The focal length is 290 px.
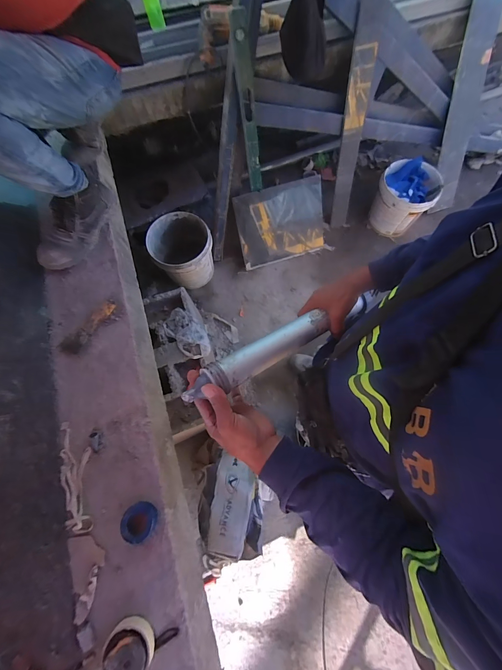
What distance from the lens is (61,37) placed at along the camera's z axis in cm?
51.8

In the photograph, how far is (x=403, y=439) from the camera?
25.9 centimetres

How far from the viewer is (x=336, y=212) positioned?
1640 mm

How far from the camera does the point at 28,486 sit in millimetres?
635

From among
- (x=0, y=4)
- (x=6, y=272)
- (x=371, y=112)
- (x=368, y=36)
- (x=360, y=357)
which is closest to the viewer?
(x=360, y=357)

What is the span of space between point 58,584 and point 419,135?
82.34 inches

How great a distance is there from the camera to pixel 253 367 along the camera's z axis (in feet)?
1.617

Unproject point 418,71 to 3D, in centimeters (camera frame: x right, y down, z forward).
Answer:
(76.7, -121.1, 113.0)

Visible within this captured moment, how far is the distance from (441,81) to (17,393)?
79.73 inches

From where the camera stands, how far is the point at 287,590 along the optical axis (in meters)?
1.237

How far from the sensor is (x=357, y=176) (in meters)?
1.693

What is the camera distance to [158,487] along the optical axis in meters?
0.656

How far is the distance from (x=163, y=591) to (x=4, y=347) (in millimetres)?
607

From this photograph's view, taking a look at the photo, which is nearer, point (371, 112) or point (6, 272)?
point (6, 272)

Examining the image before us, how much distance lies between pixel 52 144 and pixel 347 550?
50.68 inches

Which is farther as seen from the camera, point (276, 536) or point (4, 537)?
point (276, 536)

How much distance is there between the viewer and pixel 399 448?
0.865 ft

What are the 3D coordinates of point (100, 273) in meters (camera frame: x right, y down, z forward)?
(-0.404, -0.179, 0.778)

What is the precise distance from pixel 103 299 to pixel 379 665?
1.580 metres

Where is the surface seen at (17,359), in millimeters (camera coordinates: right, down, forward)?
(-535, 45, 696)

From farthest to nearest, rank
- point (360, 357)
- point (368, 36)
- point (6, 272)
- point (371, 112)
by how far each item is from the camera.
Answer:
point (371, 112)
point (368, 36)
point (6, 272)
point (360, 357)

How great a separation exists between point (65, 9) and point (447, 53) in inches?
81.31
